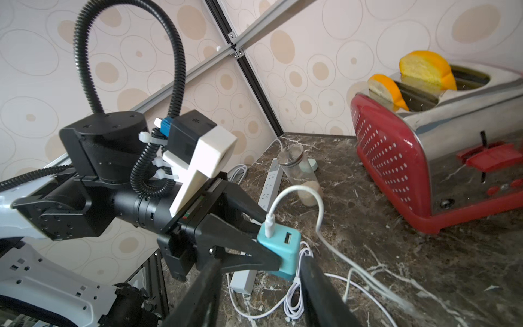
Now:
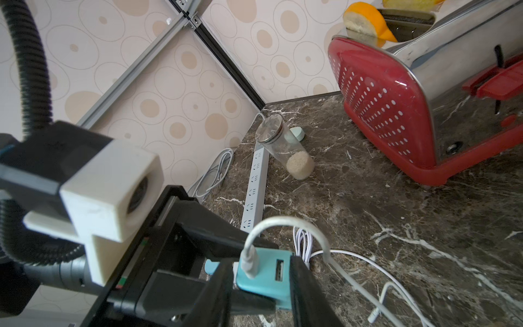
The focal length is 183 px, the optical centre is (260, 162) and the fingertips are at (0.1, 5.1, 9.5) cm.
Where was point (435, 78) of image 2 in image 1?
[434, 145]
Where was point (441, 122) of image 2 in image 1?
[440, 180]
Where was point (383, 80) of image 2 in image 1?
[394, 136]
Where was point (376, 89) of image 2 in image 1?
[387, 142]
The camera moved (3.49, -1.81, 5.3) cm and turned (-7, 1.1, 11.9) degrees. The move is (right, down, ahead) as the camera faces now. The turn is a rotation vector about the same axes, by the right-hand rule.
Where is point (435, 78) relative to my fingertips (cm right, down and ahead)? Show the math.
Match in image 1: (434, 145)
Lens distortion: small
Without the rotation = (434, 145) rotated by (7, -1.1, -11.9) degrees = (423, 87)
Disparity in x = 423 − 435 = -12 px
Pixels from centre = 423 − 260 = 163 px
Depth = (focal length × move right − pixels from centre × move ahead) ÷ disparity = (183 × 3.49 − 163 × 5.3) ÷ (-12) = (638.67 − 863.9) ÷ (-12) = -225.23 ÷ (-12) = 18.8 cm
Right of the camera ≈ 18.0 cm
Down from the camera ≈ -8.0 cm
Offset = (right, down, depth) − fingertips = (18.0, -8.0, 18.8) − (0.1, 5.1, 9.5) = (17.9, -13.1, 9.3) cm
Between the fingers? no
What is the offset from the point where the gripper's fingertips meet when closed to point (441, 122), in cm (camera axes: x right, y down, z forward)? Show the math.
Match in image 1: (440, 180)
Lens distortion: small
Without the rotation = (440, 180) rotated by (7, -1.1, -11.9) degrees = (432, 121)
Disparity in x = 432 − 441 = -9 px, too small to triangulate
Depth ≈ 21.2 cm
Right of the camera ≈ 21.0 cm
Down from the camera ≈ -4.3 cm
Offset = (right, down, depth) − fingertips = (21.0, -4.3, 21.2) − (0.1, 5.1, 9.5) = (20.9, -9.4, 11.7) cm
Between the fingers? no
